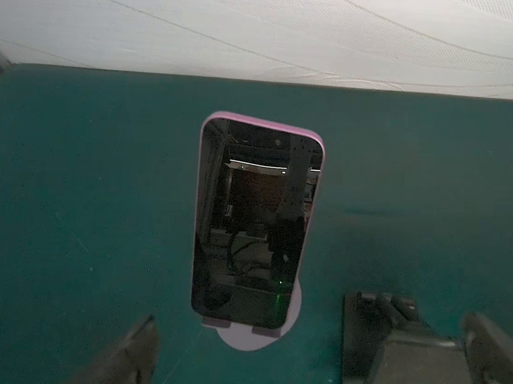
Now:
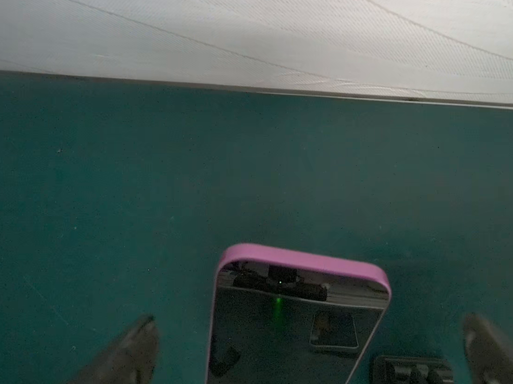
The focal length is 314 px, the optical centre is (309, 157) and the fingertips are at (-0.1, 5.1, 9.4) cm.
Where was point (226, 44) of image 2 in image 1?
[230, 38]
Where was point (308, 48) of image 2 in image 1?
[296, 42]
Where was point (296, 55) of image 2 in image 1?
[286, 48]
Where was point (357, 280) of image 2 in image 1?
[298, 138]
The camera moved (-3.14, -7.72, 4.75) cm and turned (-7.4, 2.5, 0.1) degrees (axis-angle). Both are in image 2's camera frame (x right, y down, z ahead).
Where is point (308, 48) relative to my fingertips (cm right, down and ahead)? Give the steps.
In image 1: (296, 42)
Lens distortion: small
With the camera's turn undone = (296, 42) rotated by (7.4, -2.5, -0.1) degrees = (281, -7)
Disparity in y = -7 - 48 = -55 px
Pixels from centre = -7 - 157 = -164 px
Depth = (focal length * move down - pixels from centre * move ahead) / disparity = (314 * (-7.72) - (-164) * 4.75) / (-55) = (-2424.08 - (-779)) / (-55) = -1645.08 / (-55) = 29.9 cm
Right of the camera: about -0.1 cm
Down from the camera: about -9.7 cm
Offset = (right, down, depth) - fingertips = (-0.1, -9.7, 29.9) - (-0.1, 5.1, 9.4) = (0.0, -14.8, 20.5) cm
Between the fingers? no
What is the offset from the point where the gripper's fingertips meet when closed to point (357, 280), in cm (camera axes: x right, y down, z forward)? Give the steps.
In image 1: (298, 138)
Lens distortion: small
With the camera's turn undone = (298, 138) rotated by (7.4, -2.5, -0.1) degrees = (284, 97)
Disparity in y = 97 - 280 = -183 px
Pixels from centre = 97 - 157 = -60 px
Depth = (focal length * move down - pixels from centre * move ahead) / disparity = (314 * (-7.72) - (-60) * 4.75) / (-183) = (-2424.08 - (-285)) / (-183) = -2139.08 / (-183) = 11.7 cm
Right of the camera: about 1.8 cm
Down from the camera: about 4.3 cm
Offset = (right, down, depth) - fingertips = (1.8, 4.3, 11.7) - (-0.1, 5.1, 9.4) = (1.9, -0.8, 2.3) cm
Between the fingers? no
